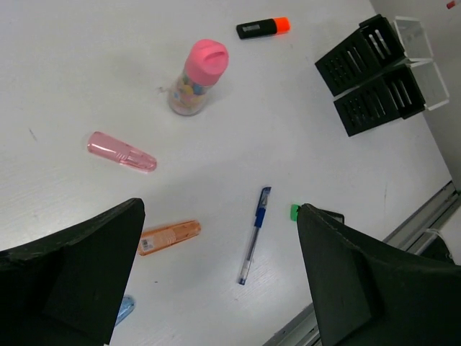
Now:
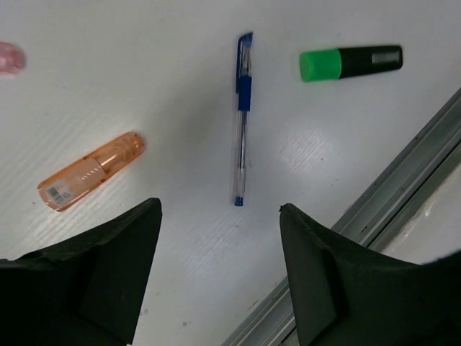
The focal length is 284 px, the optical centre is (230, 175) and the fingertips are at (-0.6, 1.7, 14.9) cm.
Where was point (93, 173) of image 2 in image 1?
[169, 238]
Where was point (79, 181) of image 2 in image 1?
[160, 240]
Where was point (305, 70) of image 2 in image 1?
[293, 214]
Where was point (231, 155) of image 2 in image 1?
[244, 251]
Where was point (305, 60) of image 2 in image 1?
[294, 209]
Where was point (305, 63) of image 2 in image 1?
[294, 210]
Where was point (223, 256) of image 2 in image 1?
[223, 319]
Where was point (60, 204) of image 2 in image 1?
[144, 250]
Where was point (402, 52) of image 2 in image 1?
[344, 218]
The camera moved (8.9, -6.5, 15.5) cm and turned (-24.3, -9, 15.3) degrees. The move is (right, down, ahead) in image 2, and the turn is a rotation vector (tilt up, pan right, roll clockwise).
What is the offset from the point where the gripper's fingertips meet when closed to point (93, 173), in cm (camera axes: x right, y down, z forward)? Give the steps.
In image 1: (169, 238)
Lens distortion: small
Without the rotation = (169, 238) rotated by (24.3, 9, -15.3) degrees = (217, 125)
Shift in x = 217 - 93 = 124 px
Pixels from centre = 217 - 230 = -13 px
Depth = (focal length * move right - pixels from centre * move ahead) / shift = (284 * 8.9 - (-13) * 15.5) / 124 = (2527.6 - (-201.5)) / 124 = 2729.1 / 124 = 22.0 cm
Right of the camera = (x - centre x) * depth / focal length = (93 - 230) * 22.0 / 284 = -10.6 cm
Down from the camera = (y - centre y) * depth / focal length = (173 - 175) * 22.0 / 284 = -0.2 cm
From the fingertips = (right, down, depth) - fingertips = (-10.6, -0.2, 22.0) - (-0.6, 1.7, 14.9) = (-10.0, -1.9, 7.1) cm
If I closed now, would that point be between the fingertips? no
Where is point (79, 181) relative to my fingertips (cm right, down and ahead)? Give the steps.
In image 1: (160, 240)
Lens distortion: small
Without the rotation = (160, 240) rotated by (24.3, 9, -15.3) degrees = (210, 129)
Shift in x = 210 - 79 = 131 px
Pixels from centre = 210 - 230 = -20 px
Depth = (focal length * move right - pixels from centre * move ahead) / shift = (284 * 8.9 - (-20) * 15.5) / 131 = (2527.6 - (-310)) / 131 = 2837.6 / 131 = 21.7 cm
Right of the camera: about -11.7 cm
Down from the camera: about 0.4 cm
From the fingertips = (right, down, depth) - fingertips = (-11.7, 0.4, 21.7) - (-0.6, 1.7, 14.9) = (-11.1, -1.3, 6.8) cm
If I closed now, would that point be between the fingertips? no
